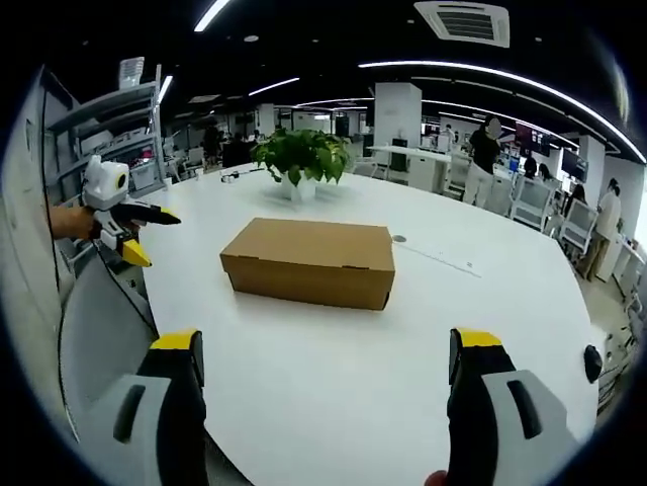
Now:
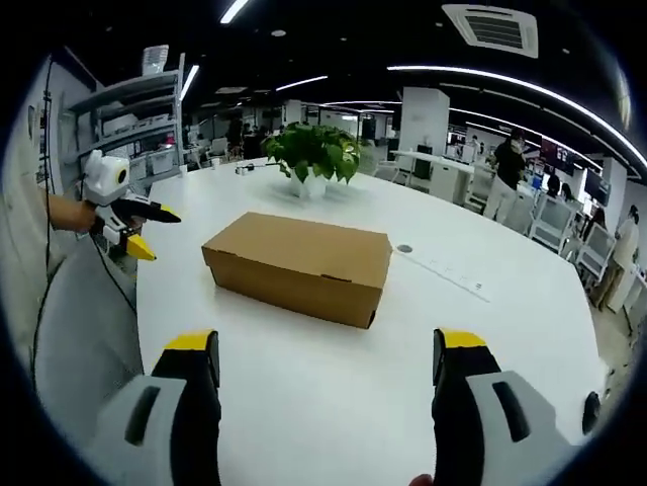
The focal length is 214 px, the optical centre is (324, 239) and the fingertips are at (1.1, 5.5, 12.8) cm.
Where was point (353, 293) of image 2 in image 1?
[369, 279]
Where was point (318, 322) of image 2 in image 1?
[335, 310]
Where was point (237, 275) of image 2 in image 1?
[253, 277]
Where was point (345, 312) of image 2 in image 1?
[360, 297]
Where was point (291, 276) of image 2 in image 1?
[310, 271]
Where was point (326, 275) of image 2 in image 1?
[345, 266]
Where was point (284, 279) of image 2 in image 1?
[302, 275]
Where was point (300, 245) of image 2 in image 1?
[314, 243]
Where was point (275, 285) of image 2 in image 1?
[295, 281]
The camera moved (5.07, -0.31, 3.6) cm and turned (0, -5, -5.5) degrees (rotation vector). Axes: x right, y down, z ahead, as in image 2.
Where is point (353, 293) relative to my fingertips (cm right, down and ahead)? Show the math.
In image 1: (369, 279)
Lens distortion: small
Without the rotation = (369, 279) rotated by (0, 5, 5.5) degrees = (385, 285)
Disparity in x = 385 - 353 = 32 px
Pixels from centre = 385 - 324 = 61 px
Depth = (focal length * move right - pixels from centre * move ahead) / disparity = (214 * 5.07 - 61 * 3.6) / 32 = (1084.98 - 219.6) / 32 = 865.38 / 32 = 27.0 cm
Right of the camera ≈ 3.7 cm
Down from the camera ≈ 7.0 cm
Offset = (right, down, depth) - fingertips = (3.7, 7.0, 27.0) - (1.1, 5.5, 12.8) = (2.6, 1.5, 14.2) cm
Between the fingers? no
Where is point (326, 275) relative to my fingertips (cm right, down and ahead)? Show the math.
In image 1: (345, 266)
Lens distortion: small
Without the rotation = (345, 266) rotated by (0, 5, 5.5) degrees = (361, 269)
Disparity in x = 361 - 326 = 35 px
Pixels from centre = 361 - 324 = 37 px
Depth = (focal length * move right - pixels from centre * move ahead) / disparity = (214 * 5.07 - 37 * 3.6) / 35 = (1084.98 - 133.2) / 35 = 951.78 / 35 = 27.2 cm
Right of the camera ≈ 0.2 cm
Down from the camera ≈ 4.7 cm
Offset = (right, down, depth) - fingertips = (0.2, 4.7, 27.2) - (1.1, 5.5, 12.8) = (-0.9, -0.8, 14.4) cm
Between the fingers? no
